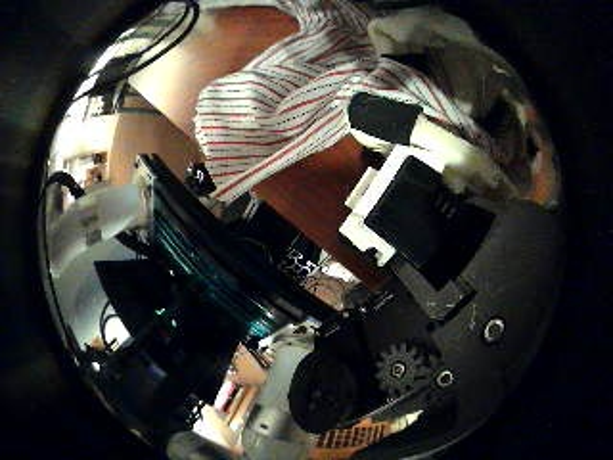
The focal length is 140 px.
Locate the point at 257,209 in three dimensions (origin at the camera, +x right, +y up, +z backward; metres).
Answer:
(-0.174, 0.066, -0.567)

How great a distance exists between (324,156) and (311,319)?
19.7 cm

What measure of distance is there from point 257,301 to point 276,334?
0.07m

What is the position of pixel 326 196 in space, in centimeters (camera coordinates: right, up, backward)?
(1.4, 1.6, -7.6)

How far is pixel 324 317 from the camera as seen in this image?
189 millimetres

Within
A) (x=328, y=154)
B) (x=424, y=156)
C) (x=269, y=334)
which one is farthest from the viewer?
(x=269, y=334)

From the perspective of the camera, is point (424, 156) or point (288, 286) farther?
point (288, 286)

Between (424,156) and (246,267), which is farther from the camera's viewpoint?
(246,267)

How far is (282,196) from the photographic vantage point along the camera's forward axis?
0.08 meters

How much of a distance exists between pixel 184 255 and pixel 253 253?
0.14 meters

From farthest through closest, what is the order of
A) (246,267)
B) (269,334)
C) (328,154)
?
1. (269,334)
2. (246,267)
3. (328,154)

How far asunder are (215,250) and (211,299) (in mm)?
134

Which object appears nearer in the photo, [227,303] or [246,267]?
[246,267]

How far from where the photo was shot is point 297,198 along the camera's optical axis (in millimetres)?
81

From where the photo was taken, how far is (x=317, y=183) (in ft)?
0.25

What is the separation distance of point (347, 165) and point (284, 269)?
19.0cm

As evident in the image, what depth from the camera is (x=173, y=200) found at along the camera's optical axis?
18.5cm

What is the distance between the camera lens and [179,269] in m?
0.24

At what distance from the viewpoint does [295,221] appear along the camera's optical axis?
8.5 cm

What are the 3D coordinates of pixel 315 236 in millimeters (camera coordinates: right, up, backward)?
(8, -6, -85)

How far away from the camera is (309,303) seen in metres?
0.20

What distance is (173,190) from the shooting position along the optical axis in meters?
0.19

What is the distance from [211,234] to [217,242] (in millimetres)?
15
